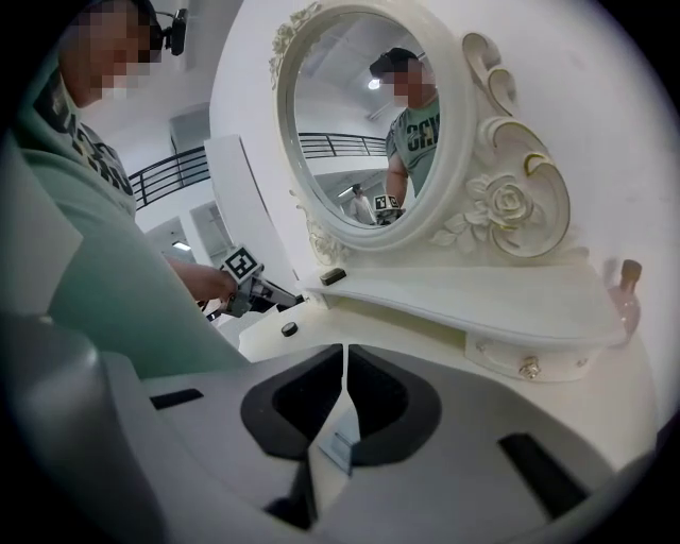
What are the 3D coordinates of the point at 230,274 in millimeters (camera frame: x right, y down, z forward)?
(-243, 15, 307)

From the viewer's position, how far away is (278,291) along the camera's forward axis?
1.205 feet

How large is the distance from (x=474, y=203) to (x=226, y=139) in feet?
4.731

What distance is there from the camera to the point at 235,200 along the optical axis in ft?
2.880

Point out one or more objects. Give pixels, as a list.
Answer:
- small capped bottle [629,277]

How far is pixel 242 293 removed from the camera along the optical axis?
0.321m

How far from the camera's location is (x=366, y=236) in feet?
1.206

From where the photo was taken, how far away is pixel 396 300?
247 millimetres

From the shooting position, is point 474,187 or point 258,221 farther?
point 258,221

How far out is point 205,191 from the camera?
240.2cm

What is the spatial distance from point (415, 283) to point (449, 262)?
0.239ft

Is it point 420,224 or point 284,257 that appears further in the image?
point 284,257

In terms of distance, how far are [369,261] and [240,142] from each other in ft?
4.092

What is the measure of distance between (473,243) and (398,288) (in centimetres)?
14.5

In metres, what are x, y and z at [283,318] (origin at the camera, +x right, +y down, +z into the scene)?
(-0.215, 0.185, 0.555)

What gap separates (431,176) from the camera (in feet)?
0.669

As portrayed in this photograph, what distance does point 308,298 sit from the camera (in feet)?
1.718

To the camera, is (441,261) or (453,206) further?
(441,261)
